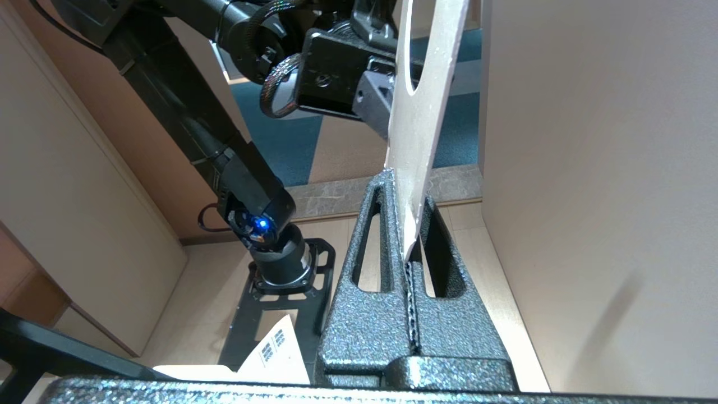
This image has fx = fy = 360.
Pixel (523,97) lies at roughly 0.753m from the camera.
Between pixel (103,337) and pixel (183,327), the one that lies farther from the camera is pixel (183,327).
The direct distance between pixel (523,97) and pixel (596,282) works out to 0.397m.
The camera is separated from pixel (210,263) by 1.413m.
